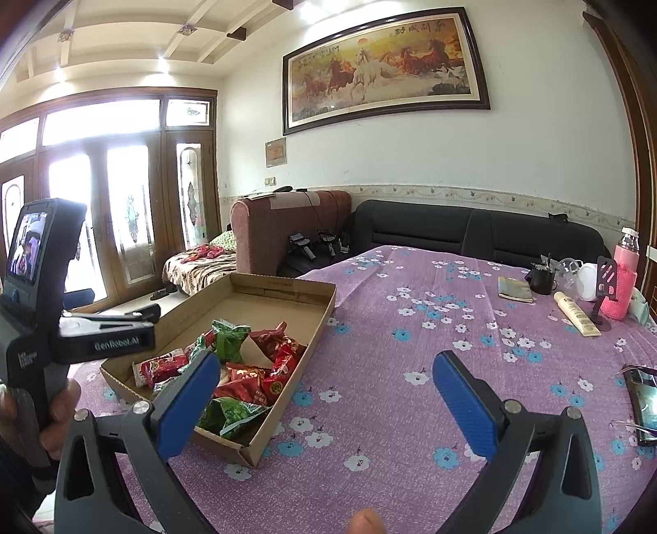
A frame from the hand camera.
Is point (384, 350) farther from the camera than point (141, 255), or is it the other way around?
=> point (141, 255)
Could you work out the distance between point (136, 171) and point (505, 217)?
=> 3.50 m
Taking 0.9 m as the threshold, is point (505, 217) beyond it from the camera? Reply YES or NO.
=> YES
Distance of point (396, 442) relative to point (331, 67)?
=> 2.54 m
